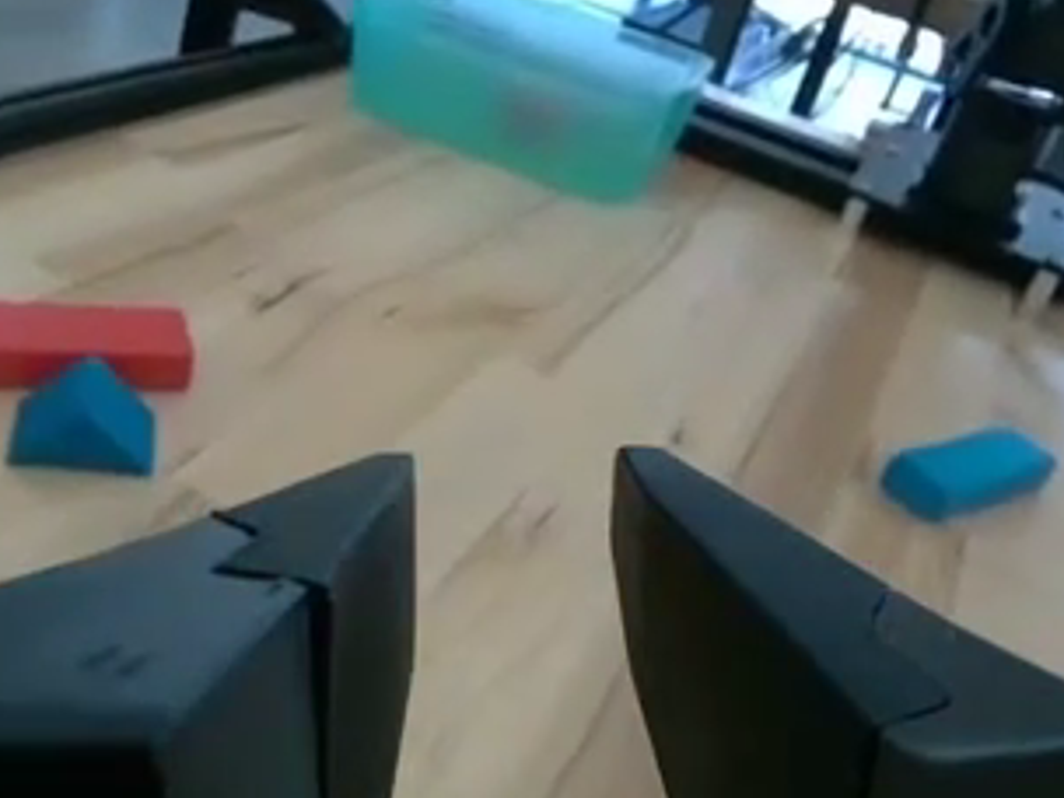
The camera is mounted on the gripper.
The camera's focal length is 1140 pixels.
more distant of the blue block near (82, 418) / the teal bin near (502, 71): the teal bin
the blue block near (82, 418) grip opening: 3.8 cm
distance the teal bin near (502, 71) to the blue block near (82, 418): 33.8 cm
